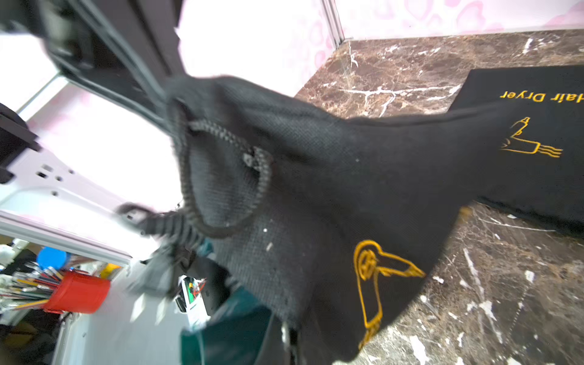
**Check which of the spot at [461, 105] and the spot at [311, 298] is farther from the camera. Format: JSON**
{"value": "spot at [461, 105]"}

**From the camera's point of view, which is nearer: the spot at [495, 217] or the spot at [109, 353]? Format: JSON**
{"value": "spot at [495, 217]"}

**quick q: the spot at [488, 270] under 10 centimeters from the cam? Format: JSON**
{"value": false}

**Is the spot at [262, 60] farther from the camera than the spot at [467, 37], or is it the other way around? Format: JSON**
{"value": "spot at [262, 60]"}

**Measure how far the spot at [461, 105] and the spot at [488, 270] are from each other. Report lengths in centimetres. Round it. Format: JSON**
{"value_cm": 27}

